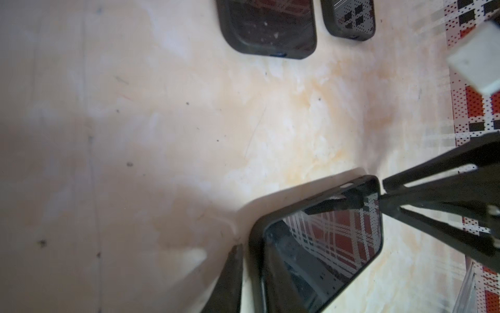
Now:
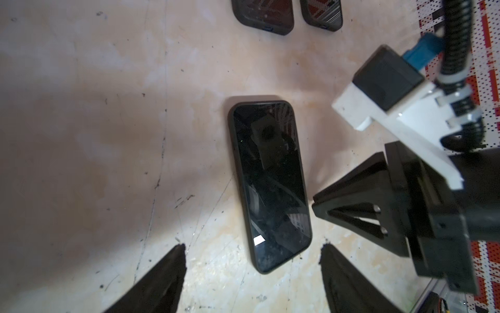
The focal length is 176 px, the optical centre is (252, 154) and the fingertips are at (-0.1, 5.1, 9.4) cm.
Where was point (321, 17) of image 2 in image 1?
[349, 23]
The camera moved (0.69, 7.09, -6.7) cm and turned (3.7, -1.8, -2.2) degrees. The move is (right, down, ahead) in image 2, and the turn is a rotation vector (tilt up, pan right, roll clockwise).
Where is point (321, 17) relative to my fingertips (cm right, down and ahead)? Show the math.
In image 1: (349, 23)
Lens distortion: small
With the camera's turn undone = (349, 23) rotated by (-3.7, 1.8, 2.2) degrees = (357, 41)
Parallax in x = 357 − 321 = 36 px
Pixels from centre = 357 − 252 = 105 px
Depth = (focal length × move right − pixels from centre × move ahead) ÷ parallax = (176 × 0.69 − 105 × (-6.7)) ÷ 36 = (121.44 − (-703.5)) ÷ 36 = 824.94 ÷ 36 = 22.9 cm
Right of the camera ≈ 9.0 cm
Down from the camera ≈ -16.7 cm
Offset = (right, down, depth) − fingertips = (9.0, -16.7, 22.9) − (-0.1, 5.1, 9.4) = (9.1, -21.8, 13.5) cm
Between the fingers? no
